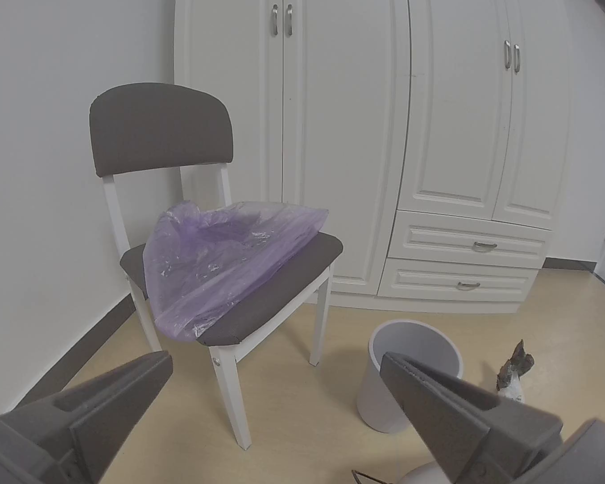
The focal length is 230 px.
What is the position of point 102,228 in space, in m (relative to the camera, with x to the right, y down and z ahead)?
(-0.703, -0.050, 0.636)

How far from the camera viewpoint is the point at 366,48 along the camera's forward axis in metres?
0.575

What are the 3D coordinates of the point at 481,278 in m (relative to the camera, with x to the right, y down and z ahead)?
(0.763, 0.150, 0.853)

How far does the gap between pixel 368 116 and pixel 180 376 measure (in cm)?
100.3

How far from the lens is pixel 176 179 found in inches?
39.15

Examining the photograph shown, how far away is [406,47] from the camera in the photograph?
0.560m

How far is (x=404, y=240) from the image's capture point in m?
0.821

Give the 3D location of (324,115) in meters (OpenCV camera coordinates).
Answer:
(0.077, -0.397, 0.677)

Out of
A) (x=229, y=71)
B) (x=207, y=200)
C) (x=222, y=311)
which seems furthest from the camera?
(x=207, y=200)

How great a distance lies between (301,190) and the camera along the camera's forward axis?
784 mm

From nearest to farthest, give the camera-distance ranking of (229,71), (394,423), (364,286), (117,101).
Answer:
(117,101) → (394,423) → (229,71) → (364,286)

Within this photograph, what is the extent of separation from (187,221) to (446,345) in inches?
26.71

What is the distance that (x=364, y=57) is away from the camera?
0.589m

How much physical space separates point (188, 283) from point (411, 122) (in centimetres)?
76.4

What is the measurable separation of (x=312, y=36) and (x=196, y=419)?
115.9cm

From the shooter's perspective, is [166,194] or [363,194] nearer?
[363,194]

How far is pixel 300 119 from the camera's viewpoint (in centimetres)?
68.7

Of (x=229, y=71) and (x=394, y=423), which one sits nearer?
(x=394, y=423)

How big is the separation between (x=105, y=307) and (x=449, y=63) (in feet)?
4.781

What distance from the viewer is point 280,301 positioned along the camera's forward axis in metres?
0.329

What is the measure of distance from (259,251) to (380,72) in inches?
26.15

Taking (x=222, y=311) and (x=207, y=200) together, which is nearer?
(x=222, y=311)

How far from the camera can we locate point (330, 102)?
65.7 cm
